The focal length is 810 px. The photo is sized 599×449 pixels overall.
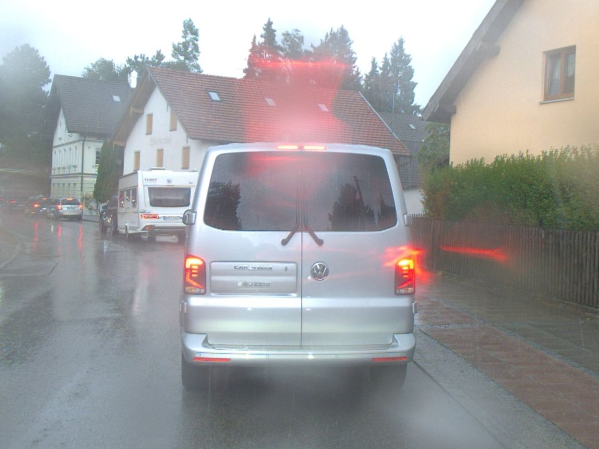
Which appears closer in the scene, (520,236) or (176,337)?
(176,337)

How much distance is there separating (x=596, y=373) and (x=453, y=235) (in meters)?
9.03

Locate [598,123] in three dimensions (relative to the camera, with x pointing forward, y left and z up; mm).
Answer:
(18258, -6778, 2178)

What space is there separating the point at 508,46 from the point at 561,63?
1.92 m

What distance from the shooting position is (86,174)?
227 feet

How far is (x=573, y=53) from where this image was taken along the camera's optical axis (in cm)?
1915

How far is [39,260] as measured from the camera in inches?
842

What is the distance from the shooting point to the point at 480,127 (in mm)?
21899

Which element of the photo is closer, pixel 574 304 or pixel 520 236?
pixel 574 304

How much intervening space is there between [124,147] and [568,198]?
155ft

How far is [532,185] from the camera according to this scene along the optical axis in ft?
43.6

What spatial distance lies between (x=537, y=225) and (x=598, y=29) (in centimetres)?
747

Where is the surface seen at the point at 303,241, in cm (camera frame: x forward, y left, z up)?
(597, -3, -12)

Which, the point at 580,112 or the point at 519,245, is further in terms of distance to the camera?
the point at 580,112

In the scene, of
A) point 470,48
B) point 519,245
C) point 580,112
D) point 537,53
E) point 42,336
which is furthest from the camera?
point 470,48

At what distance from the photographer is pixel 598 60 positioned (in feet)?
59.9

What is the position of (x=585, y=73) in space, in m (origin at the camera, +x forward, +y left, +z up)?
(18.59, -6.62, 3.34)

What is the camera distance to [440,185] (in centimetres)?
1705

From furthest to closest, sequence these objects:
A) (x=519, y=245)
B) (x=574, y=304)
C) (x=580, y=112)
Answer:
1. (x=580, y=112)
2. (x=519, y=245)
3. (x=574, y=304)

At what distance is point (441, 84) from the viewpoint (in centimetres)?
2229

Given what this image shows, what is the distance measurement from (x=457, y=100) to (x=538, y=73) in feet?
10.5

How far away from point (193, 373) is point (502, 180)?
955cm

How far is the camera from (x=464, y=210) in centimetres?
1596
